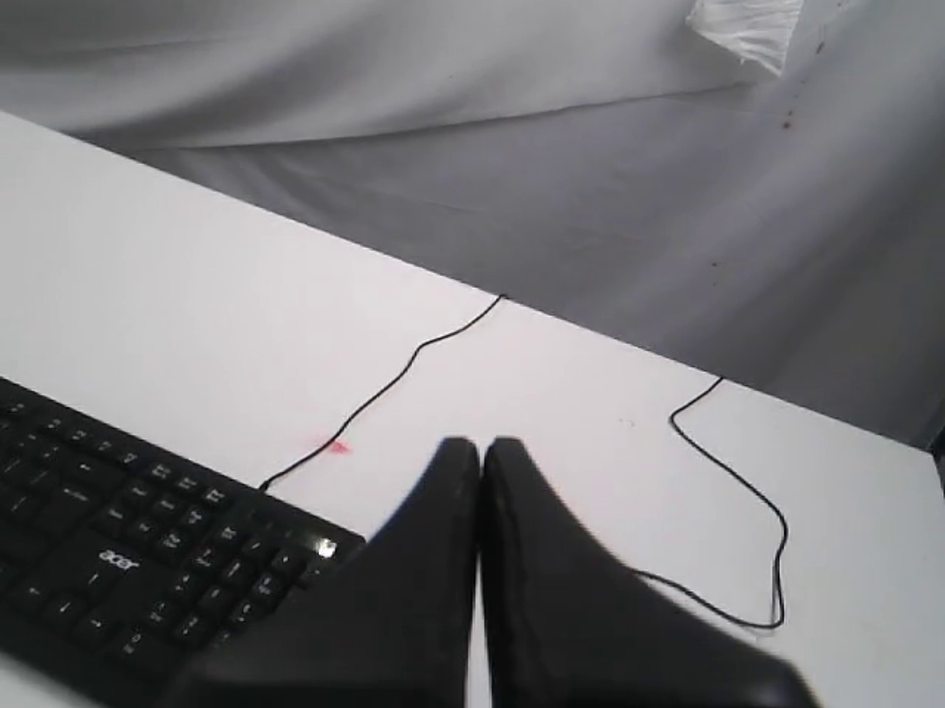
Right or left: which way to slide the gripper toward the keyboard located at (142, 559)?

left

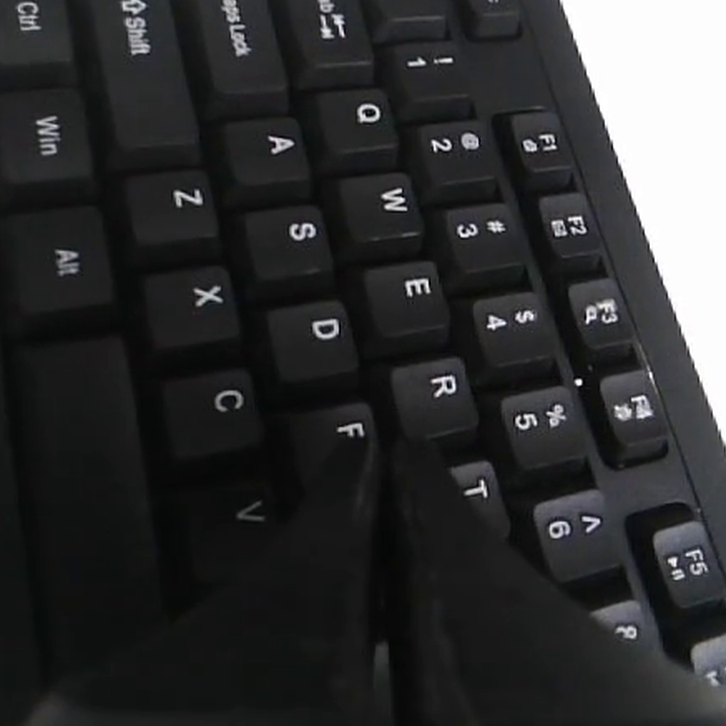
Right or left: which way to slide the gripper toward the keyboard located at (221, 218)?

left

